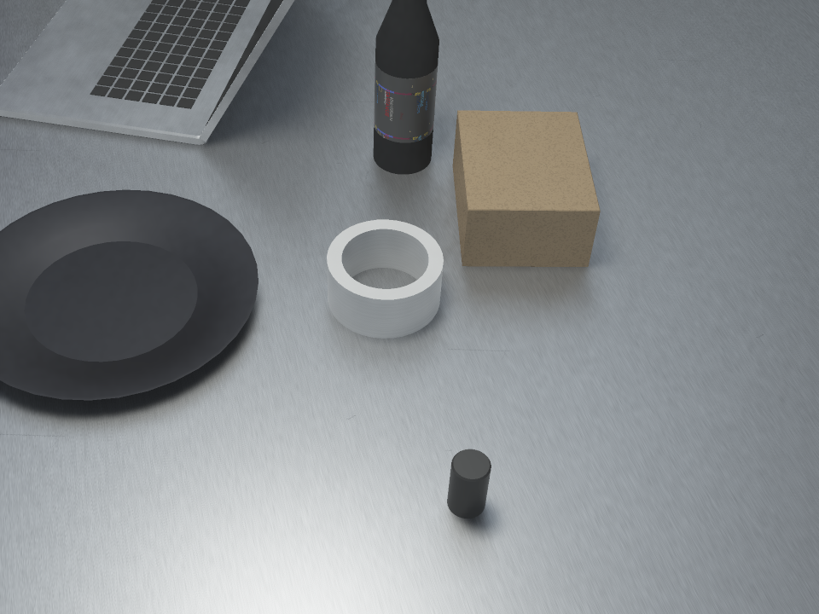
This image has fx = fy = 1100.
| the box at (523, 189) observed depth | 39.1 inches |
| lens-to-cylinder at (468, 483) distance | 31.3 inches |
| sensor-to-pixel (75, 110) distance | 45.1 inches |
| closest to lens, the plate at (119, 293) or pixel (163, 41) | The plate at (119, 293) |
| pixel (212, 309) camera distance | 37.7 inches |
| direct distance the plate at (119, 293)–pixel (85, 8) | 18.6 inches |
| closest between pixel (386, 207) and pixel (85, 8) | Pixel (386, 207) |
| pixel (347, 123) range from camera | 46.0 inches |
